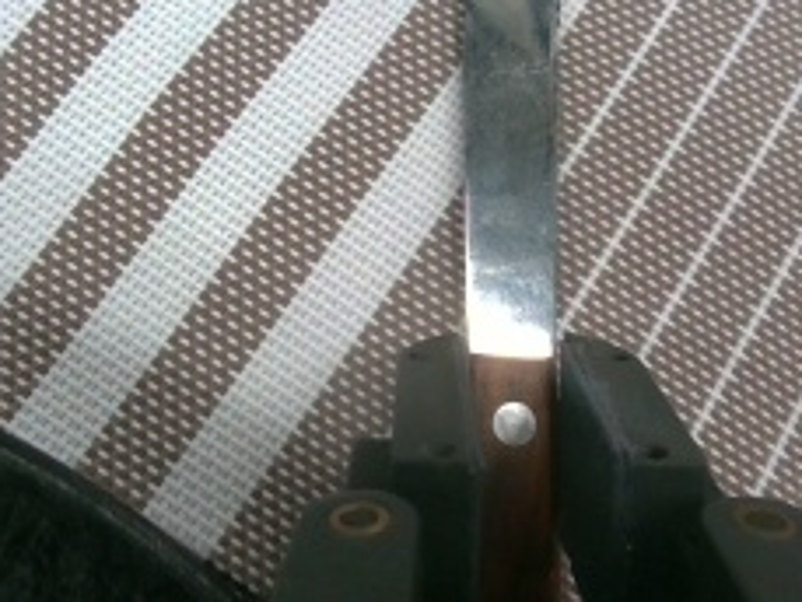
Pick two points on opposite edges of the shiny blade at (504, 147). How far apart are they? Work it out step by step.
True span ~ 1.2 cm
Edge pixels: (467, 147), (555, 147)
Span in pixels = 555 - 467 = 88 px
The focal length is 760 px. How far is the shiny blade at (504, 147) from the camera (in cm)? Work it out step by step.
Depth = focal length * true span / span in pixels = 760 * 1.2 / 88 = 10.4 cm
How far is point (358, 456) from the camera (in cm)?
8.4
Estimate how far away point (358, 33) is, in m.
0.121
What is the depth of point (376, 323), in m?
0.114
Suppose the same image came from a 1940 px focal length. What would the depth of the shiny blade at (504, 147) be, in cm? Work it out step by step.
Depth = focal length * true span / span in pixels = 1940 * 1.2 / 88 = 26.5 cm
